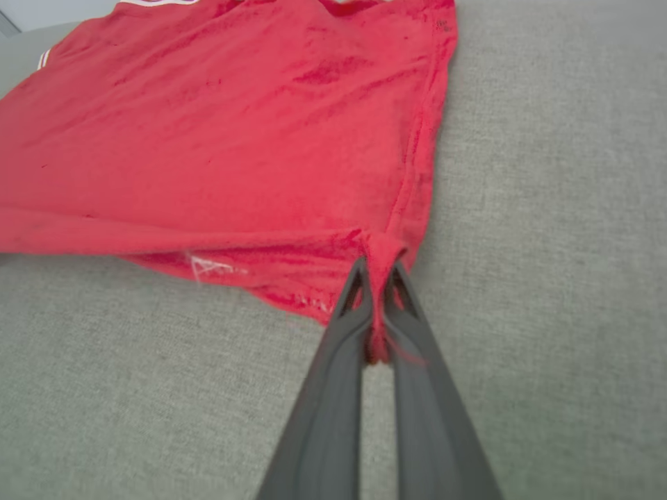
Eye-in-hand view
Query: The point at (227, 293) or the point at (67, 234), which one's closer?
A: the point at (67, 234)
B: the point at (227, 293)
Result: B
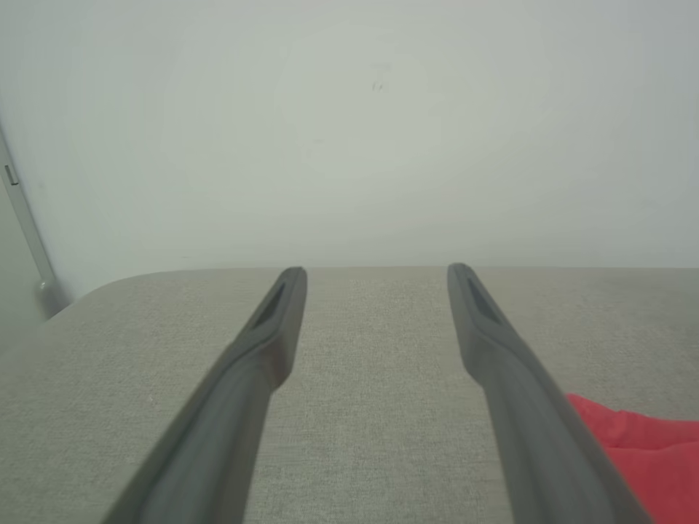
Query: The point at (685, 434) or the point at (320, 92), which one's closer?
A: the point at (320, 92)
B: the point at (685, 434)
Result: B
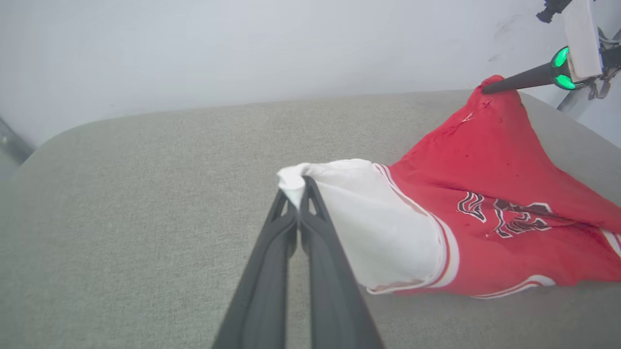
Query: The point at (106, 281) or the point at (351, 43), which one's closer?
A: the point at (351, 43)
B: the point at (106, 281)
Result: B
